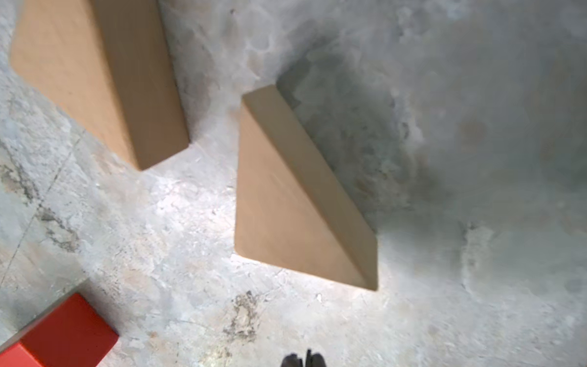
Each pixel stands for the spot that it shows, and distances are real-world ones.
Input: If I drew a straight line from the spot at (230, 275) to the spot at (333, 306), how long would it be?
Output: 42 millimetres
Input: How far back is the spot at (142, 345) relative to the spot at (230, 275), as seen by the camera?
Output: 21 millimetres
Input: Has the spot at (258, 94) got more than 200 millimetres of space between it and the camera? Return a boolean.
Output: false
